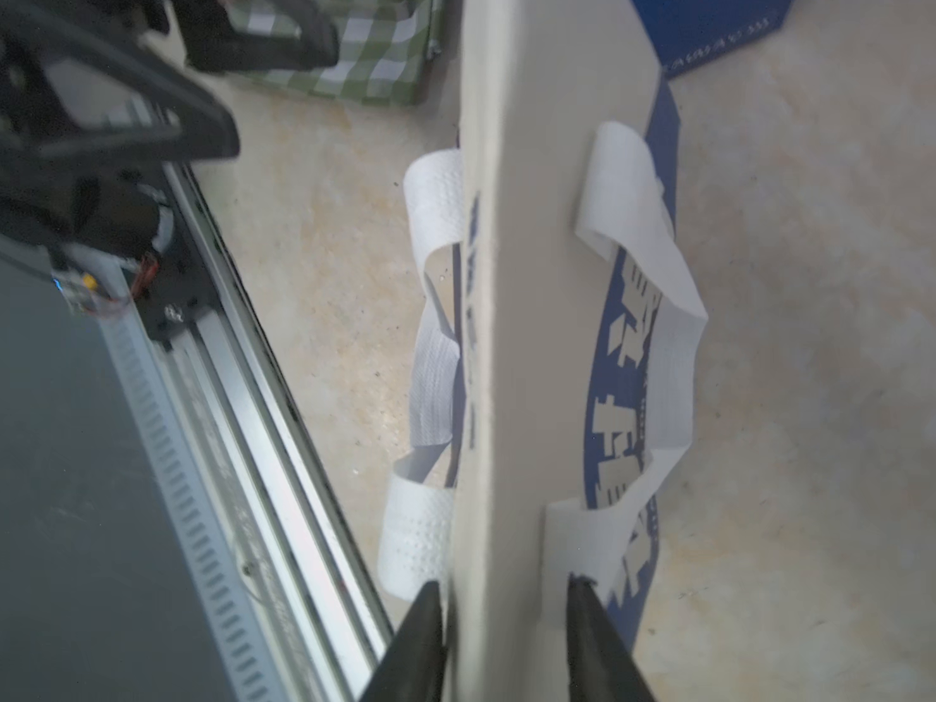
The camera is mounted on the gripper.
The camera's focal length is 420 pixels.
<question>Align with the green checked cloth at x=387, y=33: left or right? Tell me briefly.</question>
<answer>With the gripper as reference, the green checked cloth at x=387, y=33 sits to the left.</answer>
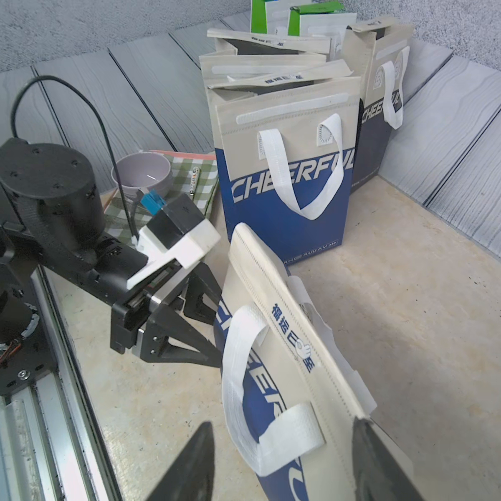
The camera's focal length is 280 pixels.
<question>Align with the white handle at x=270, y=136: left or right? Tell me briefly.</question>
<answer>With the gripper as reference, the white handle at x=270, y=136 sits to the left.</answer>
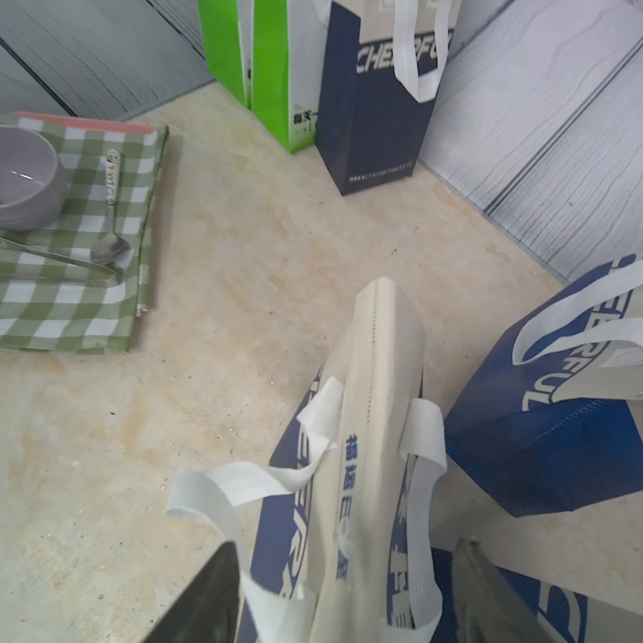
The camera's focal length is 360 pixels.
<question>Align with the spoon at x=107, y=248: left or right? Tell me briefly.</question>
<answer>With the gripper as reference, the spoon at x=107, y=248 sits to the left.</answer>
